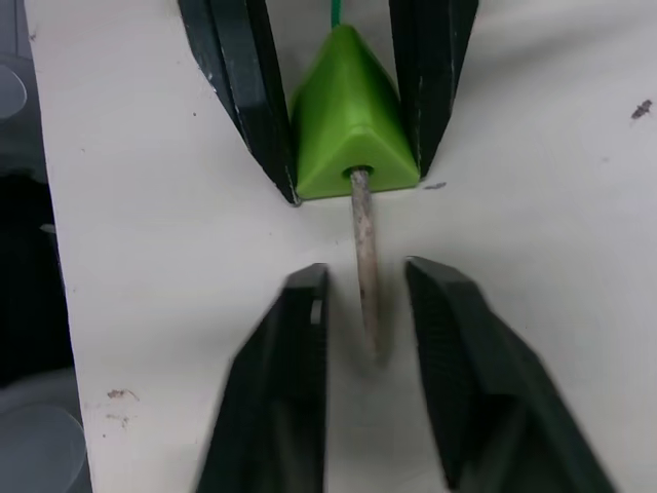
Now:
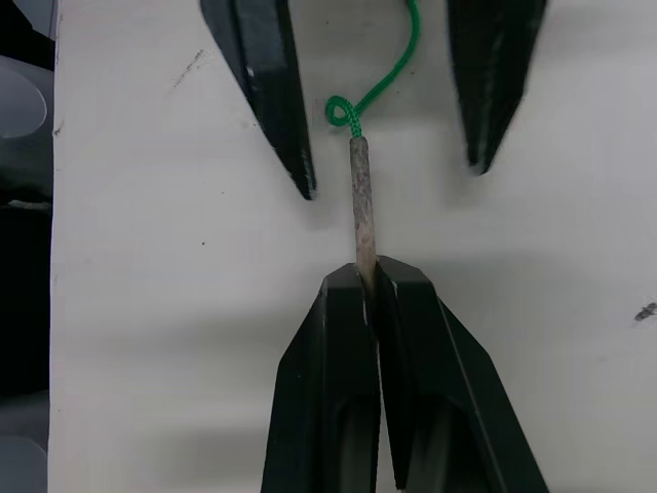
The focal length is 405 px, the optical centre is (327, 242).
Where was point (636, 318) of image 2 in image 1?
[633, 117]
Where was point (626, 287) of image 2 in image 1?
[619, 91]
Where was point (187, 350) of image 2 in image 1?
[202, 217]
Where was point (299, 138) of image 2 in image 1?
on the gripper
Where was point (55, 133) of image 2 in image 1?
[40, 44]
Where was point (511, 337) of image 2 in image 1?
[516, 151]
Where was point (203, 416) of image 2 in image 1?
[228, 275]
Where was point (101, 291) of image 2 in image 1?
[108, 178]
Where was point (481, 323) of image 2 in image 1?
[485, 142]
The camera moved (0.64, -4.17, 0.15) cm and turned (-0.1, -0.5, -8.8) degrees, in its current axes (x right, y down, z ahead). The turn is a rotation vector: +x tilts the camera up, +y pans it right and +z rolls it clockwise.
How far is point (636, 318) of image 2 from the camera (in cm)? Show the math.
In image 1: (633, 117)
Lens distortion: small
With the camera's turn undone = (633, 117) rotated by (0.1, 0.5, 8.8) degrees = (654, 164)
Parallax in y = 164 - 318 = -154 px
Pixels from centre = 164 - 242 = -78 px
Depth = (focal length * move down - pixels from centre * move ahead) / parallax = (405 * (-4.17) - (-78) * 0.15) / (-154) = (-1688.85 - (-11.7)) / (-154) = -1677.15 / (-154) = 10.9 cm
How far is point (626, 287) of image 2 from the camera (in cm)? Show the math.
In image 1: (619, 91)
Lens distortion: small
With the camera's turn undone = (619, 91) rotated by (0.1, 0.5, 8.8) degrees = (644, 136)
Parallax in y = 136 - 287 = -151 px
Pixels from centre = 136 - 242 = -106 px
Depth = (focal length * move down - pixels from centre * move ahead) / parallax = (405 * (-4.17) - (-106) * 0.15) / (-151) = (-1688.85 - (-15.9)) / (-151) = -1672.95 / (-151) = 11.1 cm
